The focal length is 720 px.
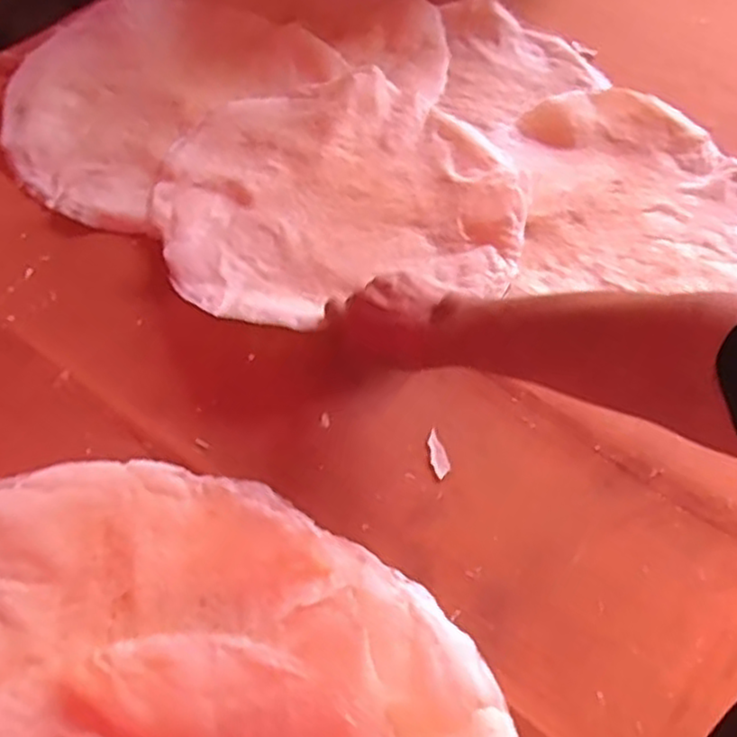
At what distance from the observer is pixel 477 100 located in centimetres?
81.9

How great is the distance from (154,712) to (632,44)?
899 millimetres

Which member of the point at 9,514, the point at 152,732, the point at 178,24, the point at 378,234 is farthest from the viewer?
the point at 178,24

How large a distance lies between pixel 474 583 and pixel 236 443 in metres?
0.217

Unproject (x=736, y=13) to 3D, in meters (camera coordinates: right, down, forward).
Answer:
(0.499, -0.482, 0.976)

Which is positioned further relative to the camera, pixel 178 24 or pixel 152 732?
pixel 178 24

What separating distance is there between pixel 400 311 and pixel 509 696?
0.286 meters

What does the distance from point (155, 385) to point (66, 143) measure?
300 mm

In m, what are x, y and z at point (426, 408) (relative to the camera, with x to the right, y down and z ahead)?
(0.049, 0.034, 0.609)

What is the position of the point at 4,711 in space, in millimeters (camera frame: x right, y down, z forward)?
(-225, 211, 444)

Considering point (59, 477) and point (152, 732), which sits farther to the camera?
point (59, 477)

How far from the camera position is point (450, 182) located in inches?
28.61

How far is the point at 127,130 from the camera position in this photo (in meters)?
0.749

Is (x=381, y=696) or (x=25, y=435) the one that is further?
(x=25, y=435)

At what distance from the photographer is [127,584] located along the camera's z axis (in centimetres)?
49.7

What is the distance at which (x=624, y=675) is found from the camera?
20.25 inches

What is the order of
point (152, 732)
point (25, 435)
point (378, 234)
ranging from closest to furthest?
1. point (152, 732)
2. point (25, 435)
3. point (378, 234)

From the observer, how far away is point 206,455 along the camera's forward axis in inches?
22.82

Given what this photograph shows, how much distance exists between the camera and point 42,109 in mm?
754

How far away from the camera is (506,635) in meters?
0.525

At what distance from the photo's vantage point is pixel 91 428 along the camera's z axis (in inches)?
23.10

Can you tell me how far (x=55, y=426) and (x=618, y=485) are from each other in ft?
1.520

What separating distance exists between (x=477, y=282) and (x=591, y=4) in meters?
0.522
